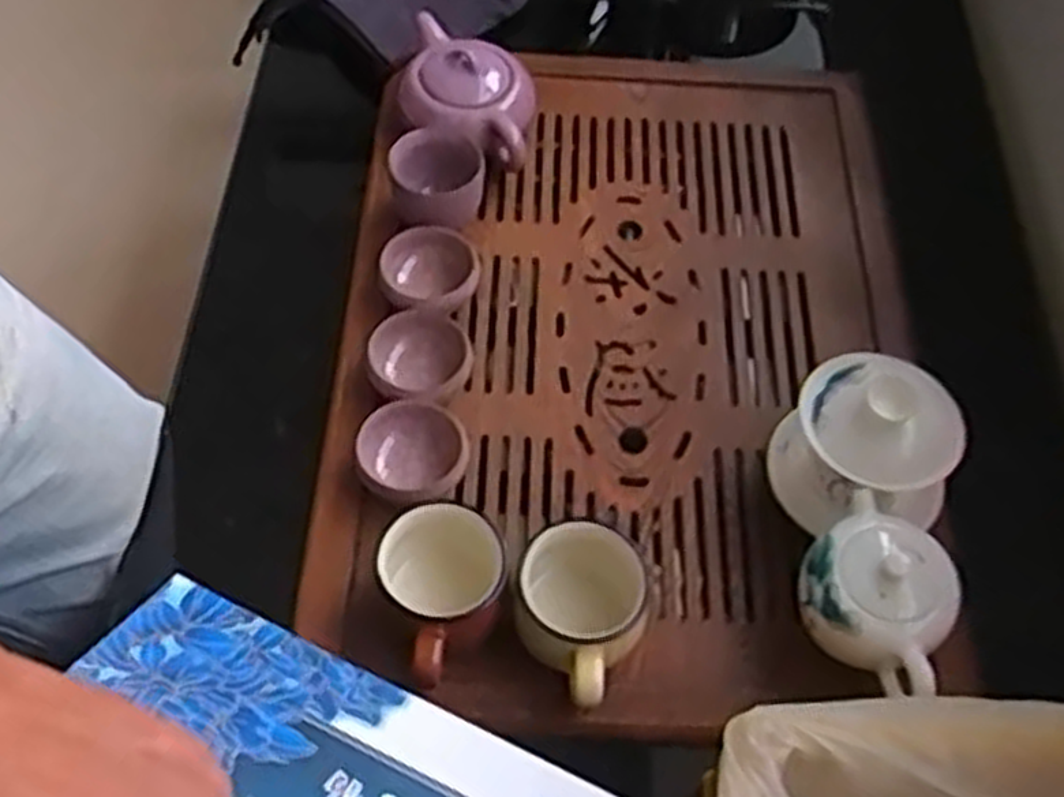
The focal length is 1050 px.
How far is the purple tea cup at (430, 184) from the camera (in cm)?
73.3
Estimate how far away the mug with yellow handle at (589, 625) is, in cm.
57.5
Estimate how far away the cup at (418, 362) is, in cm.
67.3
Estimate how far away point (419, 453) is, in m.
0.619
